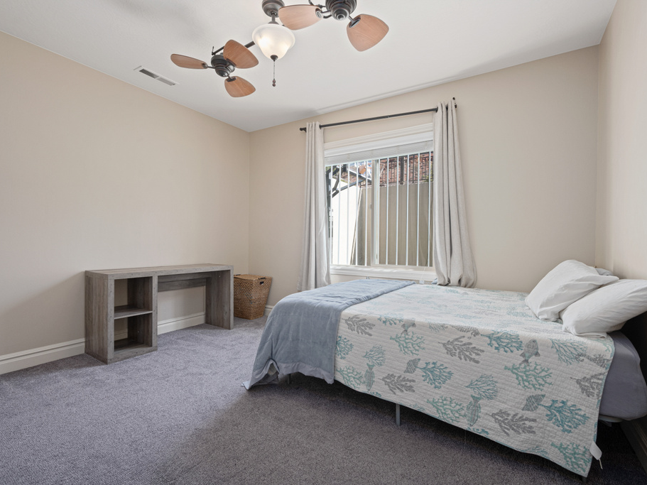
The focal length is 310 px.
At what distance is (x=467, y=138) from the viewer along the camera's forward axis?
298 cm

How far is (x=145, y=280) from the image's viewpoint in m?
2.88

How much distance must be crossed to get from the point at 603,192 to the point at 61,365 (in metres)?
4.34

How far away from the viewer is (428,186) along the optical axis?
330 cm

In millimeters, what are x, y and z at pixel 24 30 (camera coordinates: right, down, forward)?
(-2218, -1570, 2295)

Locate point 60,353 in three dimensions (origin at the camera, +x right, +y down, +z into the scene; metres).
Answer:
(-2.21, 0.94, 2.60)

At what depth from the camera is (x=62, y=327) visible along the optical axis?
104 inches

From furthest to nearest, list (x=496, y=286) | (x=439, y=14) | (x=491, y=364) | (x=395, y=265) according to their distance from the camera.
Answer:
(x=395, y=265) → (x=496, y=286) → (x=439, y=14) → (x=491, y=364)

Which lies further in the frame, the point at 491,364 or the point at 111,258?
the point at 111,258

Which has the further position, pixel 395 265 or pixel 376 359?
pixel 395 265

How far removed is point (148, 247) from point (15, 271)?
3.46 feet

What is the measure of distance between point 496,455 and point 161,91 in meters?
4.00

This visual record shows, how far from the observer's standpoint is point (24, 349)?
242cm

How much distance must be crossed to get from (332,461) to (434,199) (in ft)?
8.29

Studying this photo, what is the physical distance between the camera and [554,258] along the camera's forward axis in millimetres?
2617

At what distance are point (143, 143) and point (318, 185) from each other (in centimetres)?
191

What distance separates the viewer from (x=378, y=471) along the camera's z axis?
133cm

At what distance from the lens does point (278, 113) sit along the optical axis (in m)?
3.82

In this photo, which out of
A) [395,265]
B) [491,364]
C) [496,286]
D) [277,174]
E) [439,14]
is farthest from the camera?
[277,174]

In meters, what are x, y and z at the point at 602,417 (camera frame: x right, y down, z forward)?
(1.09, 0.68, 1.24)

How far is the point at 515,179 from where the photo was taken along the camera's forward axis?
2.77 m

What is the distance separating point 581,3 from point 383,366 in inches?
103

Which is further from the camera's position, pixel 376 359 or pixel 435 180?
pixel 435 180
